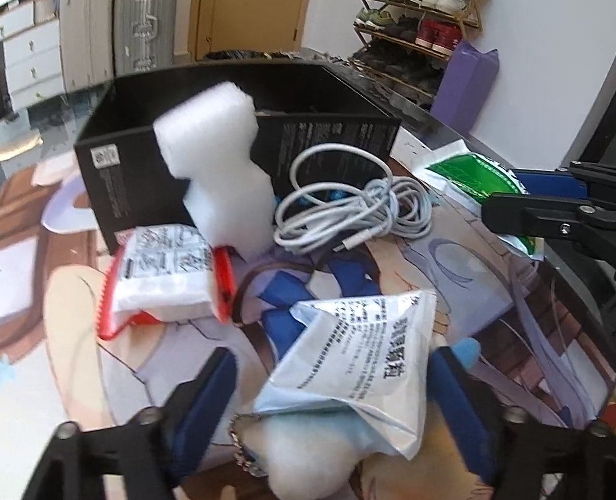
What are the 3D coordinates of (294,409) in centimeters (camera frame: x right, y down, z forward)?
(-0.5, 5.4, 9.8)

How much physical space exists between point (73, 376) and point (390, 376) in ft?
0.463

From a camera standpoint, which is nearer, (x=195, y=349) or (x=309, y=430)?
(x=309, y=430)

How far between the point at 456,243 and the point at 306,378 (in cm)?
16.4

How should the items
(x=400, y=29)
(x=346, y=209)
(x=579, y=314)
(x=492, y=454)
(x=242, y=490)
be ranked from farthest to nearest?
(x=400, y=29), (x=579, y=314), (x=346, y=209), (x=242, y=490), (x=492, y=454)

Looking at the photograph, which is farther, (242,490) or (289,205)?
(289,205)

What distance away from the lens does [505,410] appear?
6.6cm

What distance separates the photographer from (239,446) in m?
0.106

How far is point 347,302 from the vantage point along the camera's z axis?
143mm

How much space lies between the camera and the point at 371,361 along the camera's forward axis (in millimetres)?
110

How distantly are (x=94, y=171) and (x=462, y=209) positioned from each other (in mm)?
267

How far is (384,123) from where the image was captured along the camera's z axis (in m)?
0.170

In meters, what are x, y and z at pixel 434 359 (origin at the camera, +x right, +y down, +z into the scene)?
(0.044, 0.038, 0.099)

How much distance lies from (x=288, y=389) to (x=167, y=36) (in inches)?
74.50

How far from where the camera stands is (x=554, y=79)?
93.7 cm

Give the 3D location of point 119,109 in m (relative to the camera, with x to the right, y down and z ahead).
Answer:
(-0.145, -0.108, 0.193)

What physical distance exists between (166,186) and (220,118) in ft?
0.184

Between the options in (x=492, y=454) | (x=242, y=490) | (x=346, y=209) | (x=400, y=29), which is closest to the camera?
(x=492, y=454)

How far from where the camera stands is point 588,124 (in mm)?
945

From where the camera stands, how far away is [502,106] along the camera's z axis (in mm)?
1225

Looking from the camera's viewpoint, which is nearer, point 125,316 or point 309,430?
point 309,430

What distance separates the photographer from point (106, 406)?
10.6 cm

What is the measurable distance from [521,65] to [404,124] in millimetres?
1305
